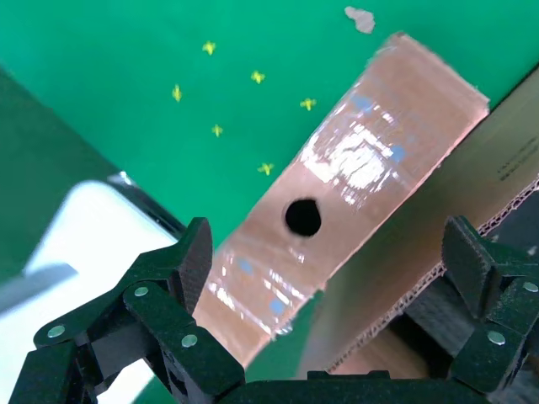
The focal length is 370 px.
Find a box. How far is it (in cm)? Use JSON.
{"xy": [410, 109], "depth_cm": 14.9}
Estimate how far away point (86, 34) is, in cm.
40.3
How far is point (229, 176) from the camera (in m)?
0.42
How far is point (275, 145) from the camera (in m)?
0.40
